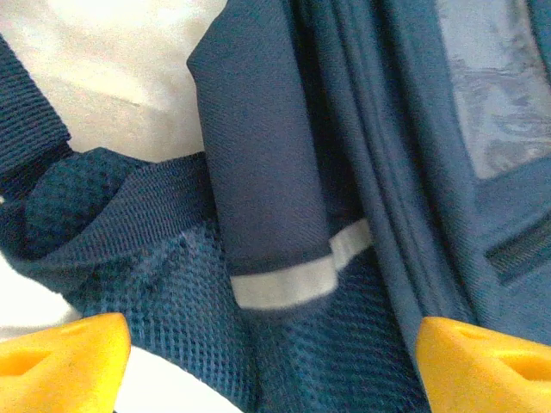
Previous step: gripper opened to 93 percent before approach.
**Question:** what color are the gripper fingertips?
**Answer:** They're yellow-orange.

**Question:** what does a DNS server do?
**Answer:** It translates domain names into IP addresses.

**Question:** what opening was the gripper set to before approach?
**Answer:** It was set to 93 percent.

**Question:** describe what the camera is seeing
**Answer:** A close-up of dark blue fabric and mesh, apparently part of a bag, on a pale surface, with two gripper fingertips at the bottom corners.

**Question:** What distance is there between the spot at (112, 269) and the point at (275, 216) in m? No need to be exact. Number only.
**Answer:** 0.06

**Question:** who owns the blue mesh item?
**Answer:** Can't tell from the photo.

